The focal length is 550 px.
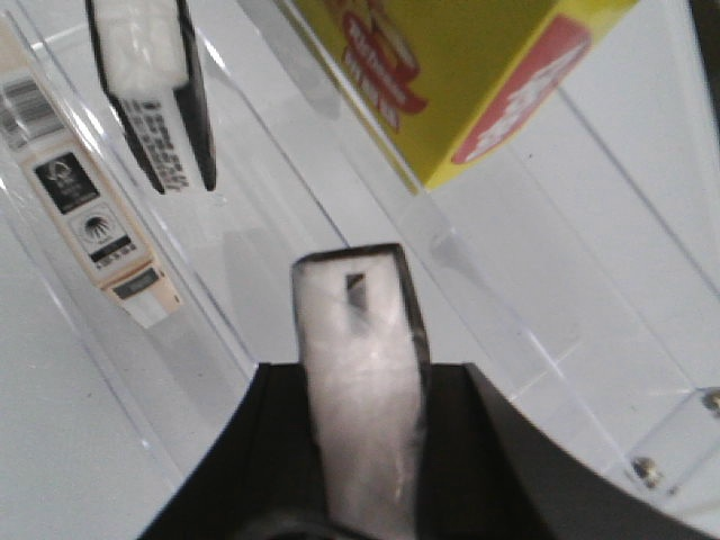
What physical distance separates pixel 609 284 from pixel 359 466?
29.5cm

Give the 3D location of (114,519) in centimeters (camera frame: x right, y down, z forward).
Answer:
(-11.2, 12.1, 25.9)

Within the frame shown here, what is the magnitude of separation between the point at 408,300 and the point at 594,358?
10.46 inches

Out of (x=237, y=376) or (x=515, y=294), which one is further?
(x=515, y=294)

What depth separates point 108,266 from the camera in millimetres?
204

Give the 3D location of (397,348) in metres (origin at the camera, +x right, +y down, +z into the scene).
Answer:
(0.007, 0.016, 0.095)

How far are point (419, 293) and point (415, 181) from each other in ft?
0.51

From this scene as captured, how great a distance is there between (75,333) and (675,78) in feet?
1.36

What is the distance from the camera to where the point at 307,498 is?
78 mm

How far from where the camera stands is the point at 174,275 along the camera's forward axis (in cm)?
29.2

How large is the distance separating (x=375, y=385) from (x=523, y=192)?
27.9 cm

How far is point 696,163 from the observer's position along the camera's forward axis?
0.38m

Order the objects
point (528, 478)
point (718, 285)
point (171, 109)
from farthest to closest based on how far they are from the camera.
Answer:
point (718, 285)
point (171, 109)
point (528, 478)

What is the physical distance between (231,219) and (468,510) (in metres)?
0.25

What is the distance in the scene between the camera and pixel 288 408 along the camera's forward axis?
0.328ft

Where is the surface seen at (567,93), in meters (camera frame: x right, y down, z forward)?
(0.141, -0.109, 0.372)

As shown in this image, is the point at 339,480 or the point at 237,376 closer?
the point at 339,480

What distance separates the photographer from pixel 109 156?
0.983 feet

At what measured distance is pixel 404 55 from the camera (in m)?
0.13

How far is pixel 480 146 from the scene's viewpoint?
0.15 m

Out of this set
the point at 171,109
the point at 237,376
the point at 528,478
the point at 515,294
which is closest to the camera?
the point at 528,478

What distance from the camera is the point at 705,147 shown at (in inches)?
15.04

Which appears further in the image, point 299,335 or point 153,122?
point 153,122
